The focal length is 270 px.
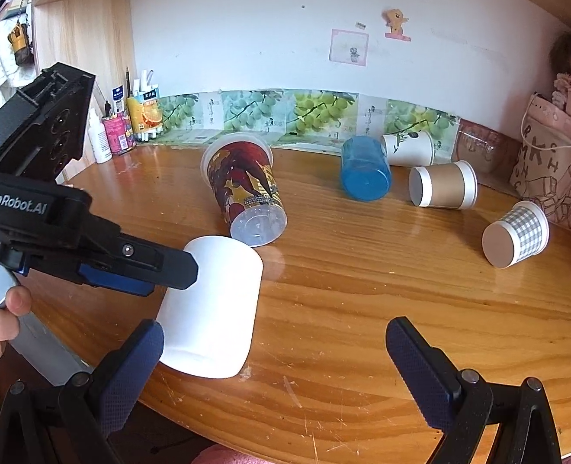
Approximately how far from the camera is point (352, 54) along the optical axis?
1.389ft

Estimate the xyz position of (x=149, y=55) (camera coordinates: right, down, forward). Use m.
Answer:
(-0.346, -0.466, 0.518)

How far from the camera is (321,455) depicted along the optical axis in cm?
11.9

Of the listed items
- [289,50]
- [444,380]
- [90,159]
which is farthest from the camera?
[90,159]

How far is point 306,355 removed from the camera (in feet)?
0.582

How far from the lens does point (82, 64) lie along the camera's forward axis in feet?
1.262

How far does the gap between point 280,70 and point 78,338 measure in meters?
0.560

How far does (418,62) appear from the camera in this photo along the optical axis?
1.276 feet

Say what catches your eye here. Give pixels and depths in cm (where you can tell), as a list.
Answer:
- large printed cup [246, 192]: 24.1 cm
- blue cup [365, 175]: 31.2 cm
- brown paper cup [443, 186]: 29.6 cm
- checked paper cup [516, 233]

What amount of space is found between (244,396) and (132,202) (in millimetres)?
320

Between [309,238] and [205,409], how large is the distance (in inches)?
7.58

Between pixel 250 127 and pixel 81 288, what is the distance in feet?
1.612

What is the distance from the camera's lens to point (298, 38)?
16.99 inches

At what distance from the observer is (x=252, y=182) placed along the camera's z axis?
0.814 ft

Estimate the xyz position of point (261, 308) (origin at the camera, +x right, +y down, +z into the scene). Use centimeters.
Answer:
(-1.9, 6.2, 21.0)

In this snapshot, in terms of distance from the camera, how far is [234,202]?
9.49 inches

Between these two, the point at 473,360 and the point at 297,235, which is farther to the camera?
the point at 297,235

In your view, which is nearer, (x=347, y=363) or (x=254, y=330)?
(x=347, y=363)
